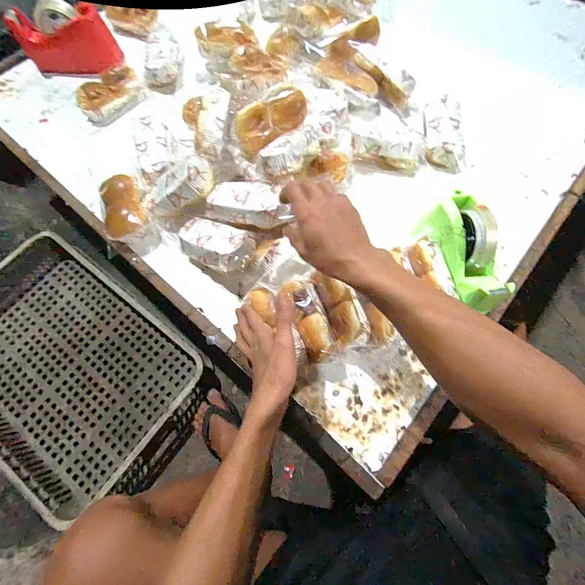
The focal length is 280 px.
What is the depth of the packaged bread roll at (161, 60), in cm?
65.0
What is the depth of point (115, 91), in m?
0.584
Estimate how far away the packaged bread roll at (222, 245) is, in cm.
46.1
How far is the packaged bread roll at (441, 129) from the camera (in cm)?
56.1
